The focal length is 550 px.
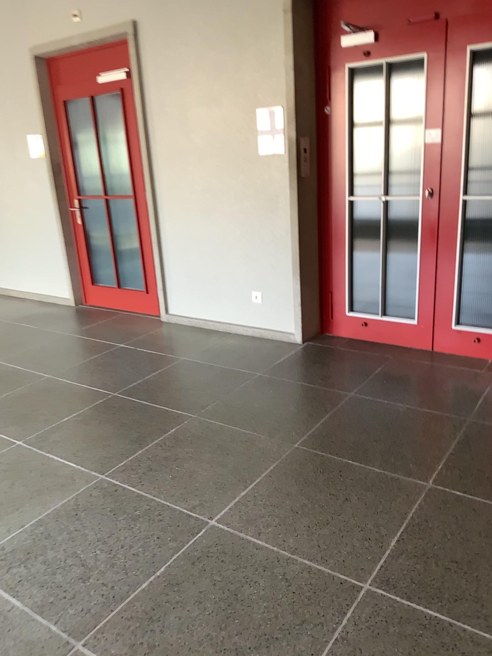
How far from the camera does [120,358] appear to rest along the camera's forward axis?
13.5ft

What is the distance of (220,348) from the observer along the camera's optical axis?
4.21m

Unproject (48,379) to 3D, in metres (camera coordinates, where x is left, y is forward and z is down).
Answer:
(1.38, 3.82, 0.37)

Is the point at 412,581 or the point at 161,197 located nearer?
the point at 412,581

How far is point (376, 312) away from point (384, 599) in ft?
8.46

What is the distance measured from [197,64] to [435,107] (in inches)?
69.8

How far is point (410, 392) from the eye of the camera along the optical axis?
3258 millimetres

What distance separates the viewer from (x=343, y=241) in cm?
410

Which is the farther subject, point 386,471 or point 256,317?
point 256,317

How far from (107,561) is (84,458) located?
2.63ft

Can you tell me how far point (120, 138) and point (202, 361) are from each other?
2.22 meters

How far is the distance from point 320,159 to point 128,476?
258 cm

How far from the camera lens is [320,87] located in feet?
12.4

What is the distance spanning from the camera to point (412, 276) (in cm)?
387

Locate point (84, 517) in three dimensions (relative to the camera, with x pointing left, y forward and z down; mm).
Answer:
(691, 2328, 815)

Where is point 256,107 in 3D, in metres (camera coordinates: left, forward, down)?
(-0.07, 3.88, -1.55)

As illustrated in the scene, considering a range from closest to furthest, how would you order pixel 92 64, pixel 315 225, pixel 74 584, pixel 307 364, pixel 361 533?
1. pixel 74 584
2. pixel 361 533
3. pixel 307 364
4. pixel 315 225
5. pixel 92 64

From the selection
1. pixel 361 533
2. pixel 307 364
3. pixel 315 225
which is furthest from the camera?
pixel 315 225

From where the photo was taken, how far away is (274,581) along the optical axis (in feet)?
6.27

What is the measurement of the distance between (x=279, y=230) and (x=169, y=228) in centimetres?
111

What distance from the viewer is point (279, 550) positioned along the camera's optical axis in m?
2.06

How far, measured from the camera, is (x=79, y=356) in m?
4.22

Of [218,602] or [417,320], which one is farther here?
[417,320]
